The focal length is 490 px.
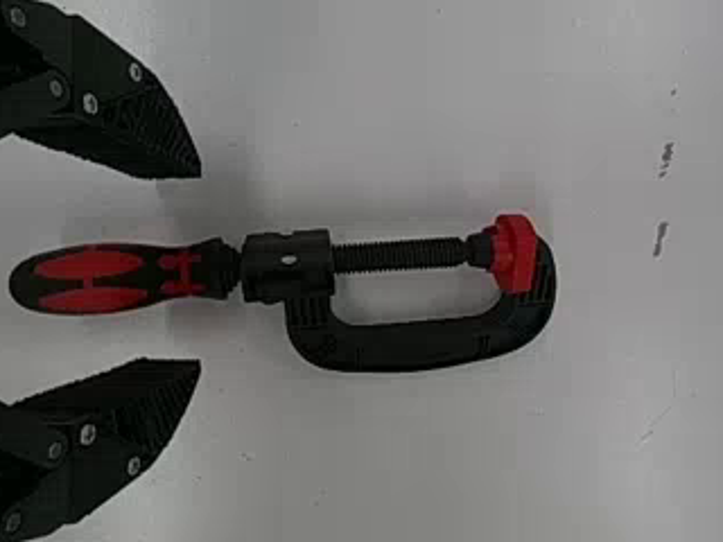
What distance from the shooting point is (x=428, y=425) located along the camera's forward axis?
224 mm

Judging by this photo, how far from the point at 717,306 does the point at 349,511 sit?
20.2 cm

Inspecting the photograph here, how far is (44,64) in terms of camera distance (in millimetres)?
113

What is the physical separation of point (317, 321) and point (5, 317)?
125 mm

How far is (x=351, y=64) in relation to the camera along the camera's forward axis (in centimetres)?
19.9

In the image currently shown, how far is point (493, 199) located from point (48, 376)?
20.1 centimetres

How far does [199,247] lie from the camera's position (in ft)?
0.575

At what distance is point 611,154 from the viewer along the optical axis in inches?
8.59

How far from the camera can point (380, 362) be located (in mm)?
204

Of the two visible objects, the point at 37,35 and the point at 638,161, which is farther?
the point at 638,161

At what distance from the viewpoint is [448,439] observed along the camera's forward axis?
8.91 inches

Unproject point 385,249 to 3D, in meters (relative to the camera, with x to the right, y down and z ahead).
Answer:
(0.009, -0.008, 0.185)

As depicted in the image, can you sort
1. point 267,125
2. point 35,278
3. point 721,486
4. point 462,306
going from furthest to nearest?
point 721,486 > point 462,306 > point 267,125 > point 35,278

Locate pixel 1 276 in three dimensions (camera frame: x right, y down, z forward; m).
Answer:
(-0.142, 0.002, 0.192)

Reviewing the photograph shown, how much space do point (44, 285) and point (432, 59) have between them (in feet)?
0.556

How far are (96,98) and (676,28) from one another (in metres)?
0.235

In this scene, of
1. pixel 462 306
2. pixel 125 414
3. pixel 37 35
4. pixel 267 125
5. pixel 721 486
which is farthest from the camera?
pixel 721 486

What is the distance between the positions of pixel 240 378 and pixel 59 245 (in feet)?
0.295

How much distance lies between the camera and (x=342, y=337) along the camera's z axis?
0.199 metres

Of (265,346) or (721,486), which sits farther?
(721,486)

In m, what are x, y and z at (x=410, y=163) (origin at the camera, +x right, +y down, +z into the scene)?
(0.021, -0.046, 0.207)

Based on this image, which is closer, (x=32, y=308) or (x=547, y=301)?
(x=32, y=308)

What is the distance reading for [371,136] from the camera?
0.204m
